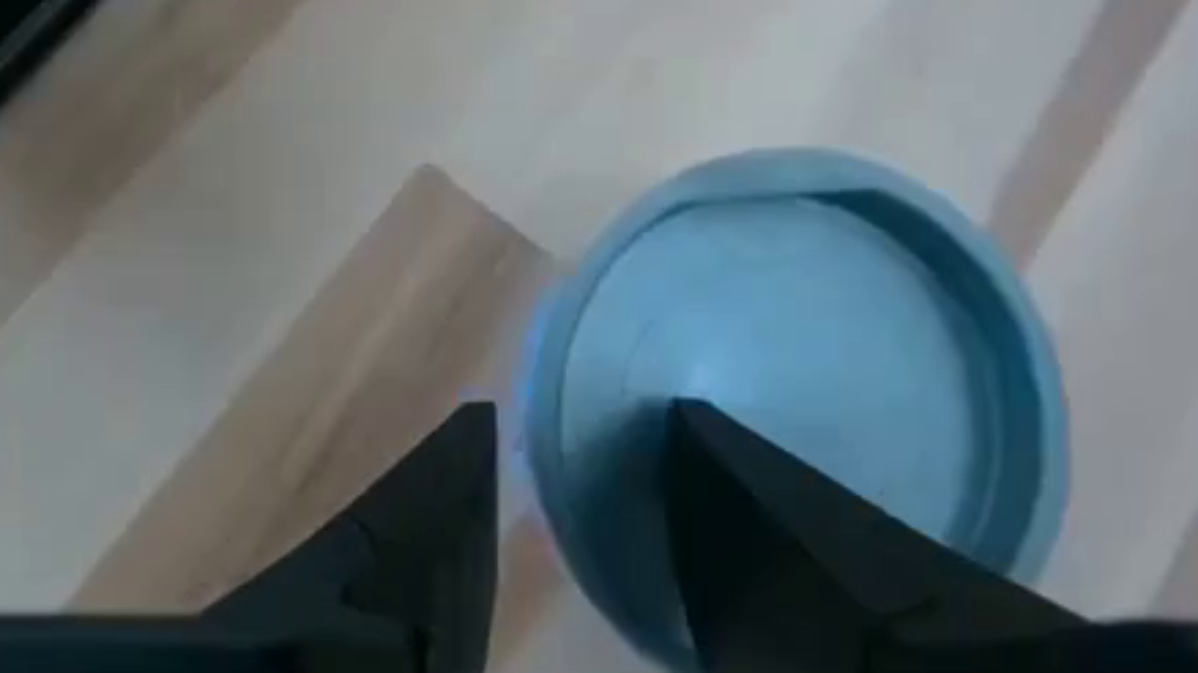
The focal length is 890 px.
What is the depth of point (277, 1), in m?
0.120
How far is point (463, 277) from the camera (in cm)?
11.8
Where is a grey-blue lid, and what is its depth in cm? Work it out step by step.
Pixel: (791, 291)
Edge pixels: (535, 473), (1039, 317)
Apparent size = √((1039 − 535)² + (473 − 317)²) = 528 px
True size ≈ 6.3 cm
Depth = focal length × true size / apparent size = 890 × 6.3 / 528 = 10.6 cm
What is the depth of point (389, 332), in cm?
11.6
